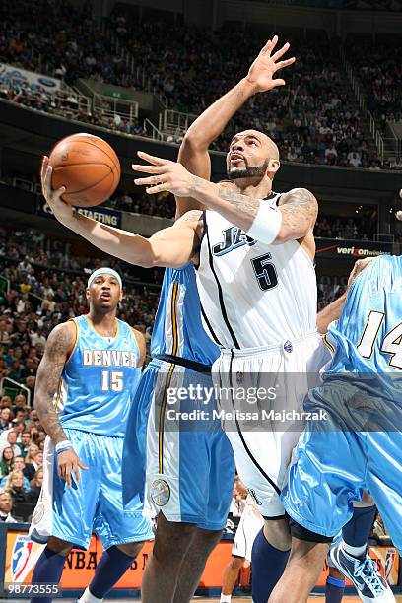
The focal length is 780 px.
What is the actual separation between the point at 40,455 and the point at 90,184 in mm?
7364

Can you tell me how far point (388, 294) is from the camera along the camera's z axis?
3342 millimetres

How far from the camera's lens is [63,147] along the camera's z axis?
136 inches

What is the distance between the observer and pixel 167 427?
12.5 feet

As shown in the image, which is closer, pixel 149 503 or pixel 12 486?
pixel 149 503

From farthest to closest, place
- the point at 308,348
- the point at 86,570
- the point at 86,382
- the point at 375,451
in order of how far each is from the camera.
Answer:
1. the point at 86,570
2. the point at 86,382
3. the point at 308,348
4. the point at 375,451

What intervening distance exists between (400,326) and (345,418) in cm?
47

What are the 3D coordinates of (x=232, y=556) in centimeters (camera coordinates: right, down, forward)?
(33, 267, 819)

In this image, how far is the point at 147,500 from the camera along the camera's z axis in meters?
3.82

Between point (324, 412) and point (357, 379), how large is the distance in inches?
8.1

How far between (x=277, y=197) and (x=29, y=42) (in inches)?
904

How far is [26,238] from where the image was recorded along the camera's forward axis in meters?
22.2

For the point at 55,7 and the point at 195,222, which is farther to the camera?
the point at 55,7

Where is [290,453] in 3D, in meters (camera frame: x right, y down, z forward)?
(0.39, 0.66, 3.39)

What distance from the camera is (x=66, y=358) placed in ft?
17.5

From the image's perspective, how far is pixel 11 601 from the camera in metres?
7.07

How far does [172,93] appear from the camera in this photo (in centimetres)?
2780

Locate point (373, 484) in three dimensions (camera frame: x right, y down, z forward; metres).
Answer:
(0.67, 0.71, 3.03)

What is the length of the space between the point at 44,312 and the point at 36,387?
13037mm

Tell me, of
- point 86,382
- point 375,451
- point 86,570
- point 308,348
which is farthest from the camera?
point 86,570

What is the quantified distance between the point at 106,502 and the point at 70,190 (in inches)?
97.7

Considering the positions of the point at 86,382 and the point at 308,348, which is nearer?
the point at 308,348

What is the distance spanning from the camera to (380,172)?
1009 inches
